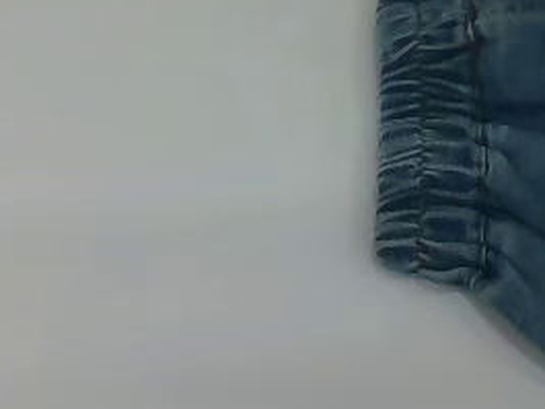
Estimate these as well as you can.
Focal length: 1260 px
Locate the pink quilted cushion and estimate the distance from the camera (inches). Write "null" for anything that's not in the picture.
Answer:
null
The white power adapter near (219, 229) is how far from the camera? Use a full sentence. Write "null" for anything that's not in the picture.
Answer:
null
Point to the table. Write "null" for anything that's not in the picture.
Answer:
(60, 130)
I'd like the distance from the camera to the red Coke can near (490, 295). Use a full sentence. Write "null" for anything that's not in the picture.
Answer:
null
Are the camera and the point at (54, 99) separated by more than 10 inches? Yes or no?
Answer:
yes
